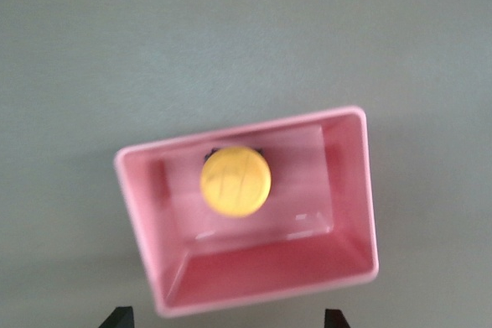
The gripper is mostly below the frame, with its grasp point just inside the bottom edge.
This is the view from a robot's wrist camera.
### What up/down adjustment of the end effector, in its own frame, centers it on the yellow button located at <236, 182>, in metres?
Go 0.07 m up.

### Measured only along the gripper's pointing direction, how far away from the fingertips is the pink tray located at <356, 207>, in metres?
Roughly 0.06 m ahead of the tips.

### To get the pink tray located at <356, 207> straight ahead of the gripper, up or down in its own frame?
Shift up.

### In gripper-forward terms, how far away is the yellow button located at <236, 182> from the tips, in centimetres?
2 cm forward.

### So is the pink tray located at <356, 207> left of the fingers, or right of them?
Right for the pink tray located at <356, 207>.

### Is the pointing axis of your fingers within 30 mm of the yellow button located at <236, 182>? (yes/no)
no

